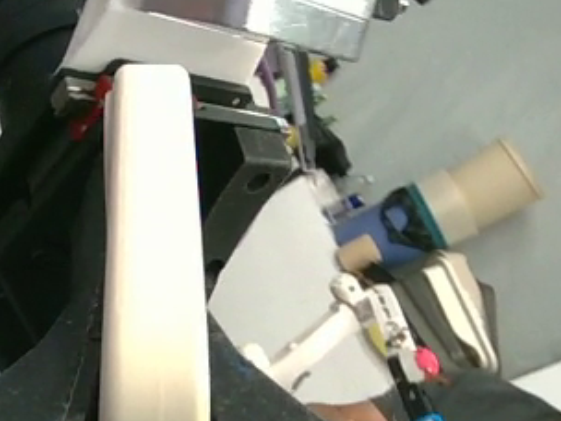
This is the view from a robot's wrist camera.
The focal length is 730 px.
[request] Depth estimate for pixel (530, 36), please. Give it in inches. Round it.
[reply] 109 inches, roughly.
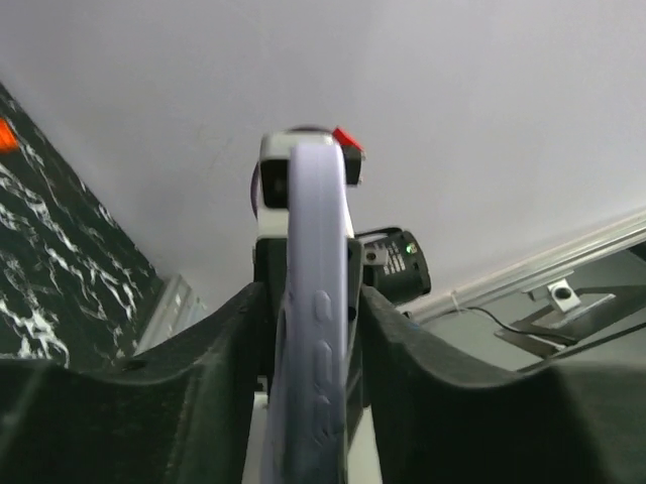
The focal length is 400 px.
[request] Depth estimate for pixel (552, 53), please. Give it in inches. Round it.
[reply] 22 inches, roughly.
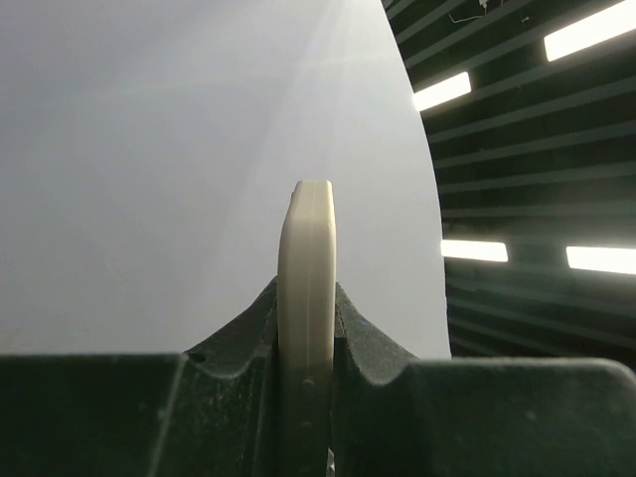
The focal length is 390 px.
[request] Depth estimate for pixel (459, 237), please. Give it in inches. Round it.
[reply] 116 inches, roughly.
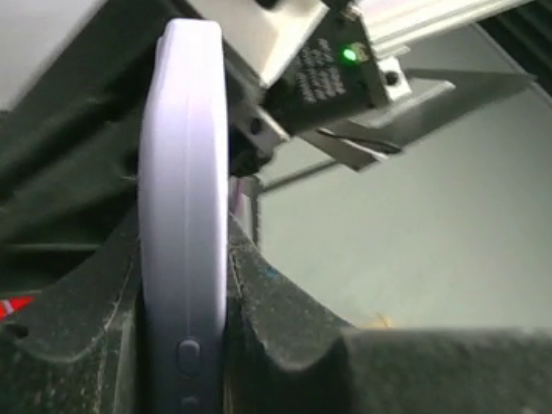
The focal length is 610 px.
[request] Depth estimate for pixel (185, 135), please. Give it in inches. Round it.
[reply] 4 inches, roughly.
